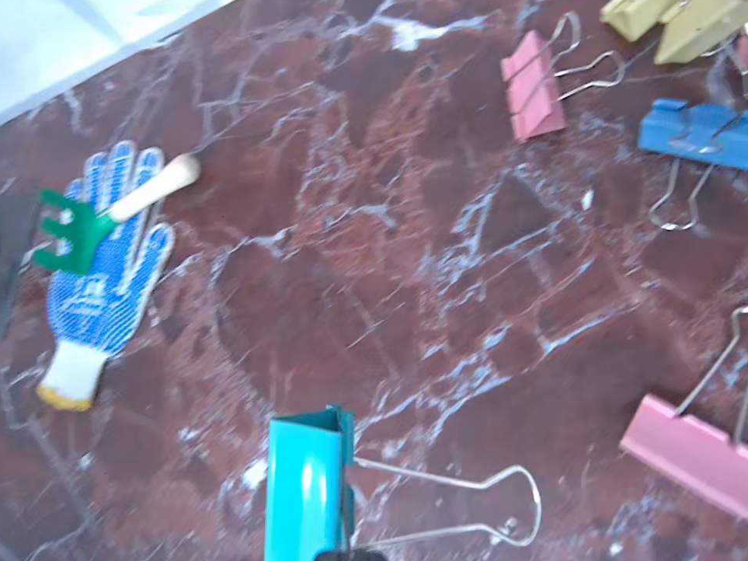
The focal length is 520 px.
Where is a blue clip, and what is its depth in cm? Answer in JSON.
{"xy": [717, 136], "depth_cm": 23.9}
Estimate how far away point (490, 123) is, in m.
0.315
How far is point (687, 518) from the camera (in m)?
0.229
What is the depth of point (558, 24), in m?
0.308
